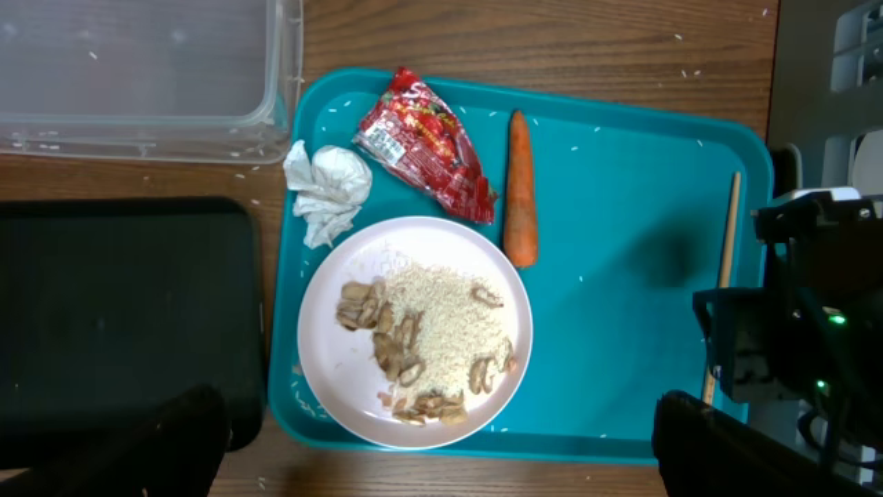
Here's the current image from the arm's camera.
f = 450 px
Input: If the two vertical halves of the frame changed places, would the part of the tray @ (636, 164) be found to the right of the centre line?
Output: no
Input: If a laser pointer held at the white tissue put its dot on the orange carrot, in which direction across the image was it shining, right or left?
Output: right
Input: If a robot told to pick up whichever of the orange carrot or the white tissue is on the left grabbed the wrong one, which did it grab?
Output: the orange carrot
